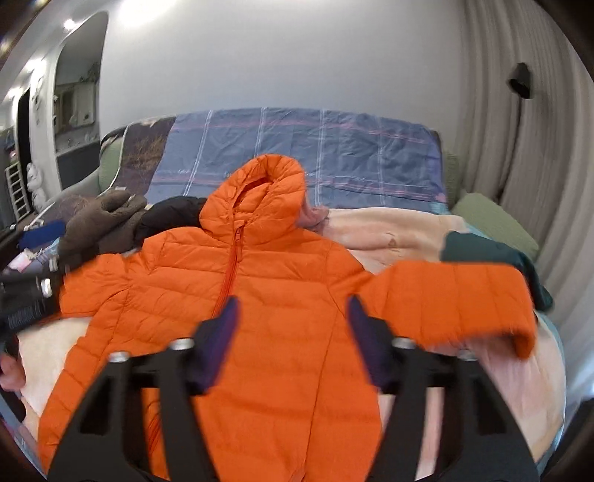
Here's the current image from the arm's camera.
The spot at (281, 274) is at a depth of 0.373m.
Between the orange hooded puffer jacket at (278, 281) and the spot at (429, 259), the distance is 0.478m.
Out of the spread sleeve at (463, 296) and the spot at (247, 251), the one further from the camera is the spot at (247, 251).
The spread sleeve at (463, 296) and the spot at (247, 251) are 0.359m apart.
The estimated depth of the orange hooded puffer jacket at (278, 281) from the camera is 0.362m.
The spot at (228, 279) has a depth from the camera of 0.367m.
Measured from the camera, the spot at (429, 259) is 0.589m away.
